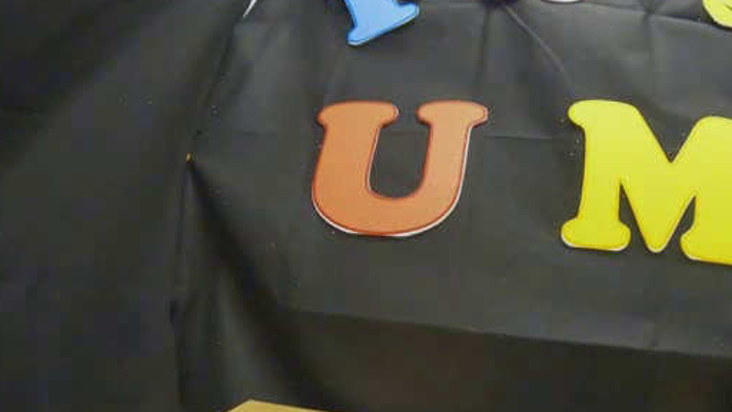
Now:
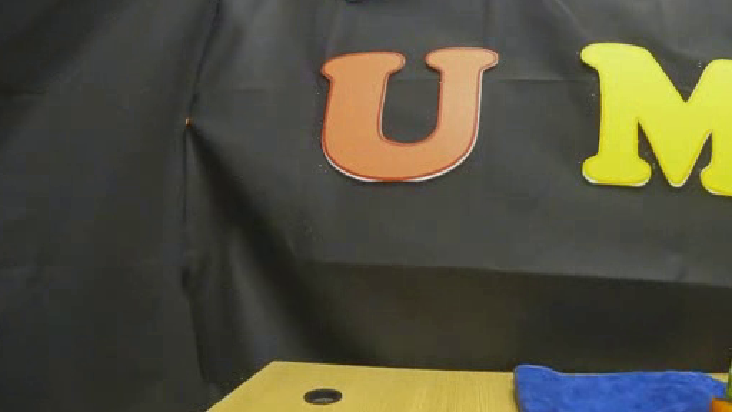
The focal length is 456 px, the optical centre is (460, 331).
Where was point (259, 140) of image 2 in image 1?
[254, 183]
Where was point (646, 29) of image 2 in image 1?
[637, 85]
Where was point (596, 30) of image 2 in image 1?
[586, 86]
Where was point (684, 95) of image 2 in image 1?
[669, 155]
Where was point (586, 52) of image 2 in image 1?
[574, 109]
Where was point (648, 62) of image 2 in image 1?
[635, 120]
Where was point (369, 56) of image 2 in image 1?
[364, 105]
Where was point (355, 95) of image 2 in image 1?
[347, 144]
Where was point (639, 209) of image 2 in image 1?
[616, 274]
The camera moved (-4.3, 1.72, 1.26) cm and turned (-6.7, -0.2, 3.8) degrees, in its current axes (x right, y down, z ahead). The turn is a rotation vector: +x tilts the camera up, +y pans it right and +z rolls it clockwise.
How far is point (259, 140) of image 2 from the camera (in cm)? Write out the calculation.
In image 1: (254, 183)
Lens distortion: too large to triangulate
Depth by eye: about 69.0 cm
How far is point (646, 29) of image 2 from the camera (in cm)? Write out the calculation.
In image 1: (637, 85)
Lens distortion: too large to triangulate
Depth by eye: about 57.4 cm
